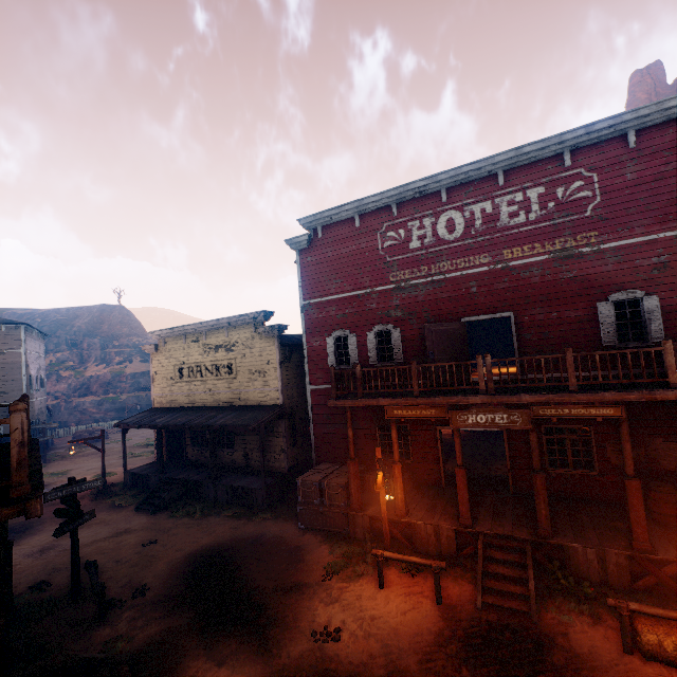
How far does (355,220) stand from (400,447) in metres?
12.3

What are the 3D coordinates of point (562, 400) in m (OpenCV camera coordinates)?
(5.61, 1.55, 8.49)

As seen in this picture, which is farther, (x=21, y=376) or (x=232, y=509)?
(x=21, y=376)

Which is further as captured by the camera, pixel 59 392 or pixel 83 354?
pixel 83 354

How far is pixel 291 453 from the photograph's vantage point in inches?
656

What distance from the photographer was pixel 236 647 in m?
7.53

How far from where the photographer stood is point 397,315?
13.9 meters

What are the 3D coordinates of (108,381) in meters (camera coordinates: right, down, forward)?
(-33.01, 6.15, 48.56)

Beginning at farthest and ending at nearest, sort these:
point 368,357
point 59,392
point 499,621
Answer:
point 59,392 > point 368,357 > point 499,621

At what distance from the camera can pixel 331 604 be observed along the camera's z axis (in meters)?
8.62

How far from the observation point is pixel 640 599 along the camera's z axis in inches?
311

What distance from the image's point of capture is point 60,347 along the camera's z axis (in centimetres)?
5797

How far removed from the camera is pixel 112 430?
39.2 metres

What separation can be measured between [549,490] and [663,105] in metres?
12.3

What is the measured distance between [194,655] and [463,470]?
7.96 meters

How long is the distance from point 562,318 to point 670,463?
5.09 meters

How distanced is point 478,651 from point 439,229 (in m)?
12.4

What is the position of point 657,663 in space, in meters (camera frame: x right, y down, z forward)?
(5.94, 6.06, 6.31)

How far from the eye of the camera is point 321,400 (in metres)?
15.6

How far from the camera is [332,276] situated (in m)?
15.4

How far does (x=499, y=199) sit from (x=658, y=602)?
1203 centimetres

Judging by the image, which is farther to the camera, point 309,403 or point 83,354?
point 83,354

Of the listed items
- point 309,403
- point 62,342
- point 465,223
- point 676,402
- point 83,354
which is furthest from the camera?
point 62,342
